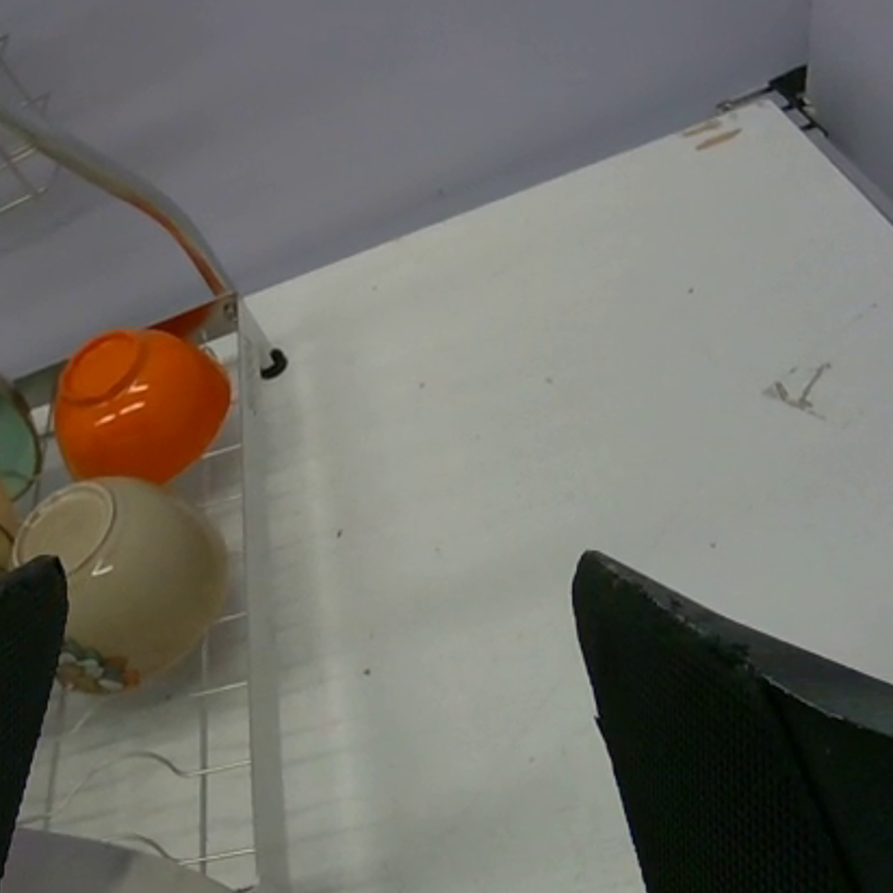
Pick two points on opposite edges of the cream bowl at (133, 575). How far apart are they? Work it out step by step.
Physical size ≈ 10.1 cm
Edge pixels: (91, 480), (165, 672)
Apparent size = √((165 - 91)² + (672 - 480)²) = 206 px
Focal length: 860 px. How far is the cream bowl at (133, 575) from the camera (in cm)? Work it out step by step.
Distance = focal length × physical size / apparent size = 860 × 10.1 / 206 = 42.2 cm
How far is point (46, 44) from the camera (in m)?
0.541
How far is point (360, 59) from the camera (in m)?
0.577
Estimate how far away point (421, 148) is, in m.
0.629
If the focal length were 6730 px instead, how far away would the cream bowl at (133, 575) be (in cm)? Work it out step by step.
Distance = focal length × physical size / apparent size = 6730 × 10.1 / 206 = 330.0 cm
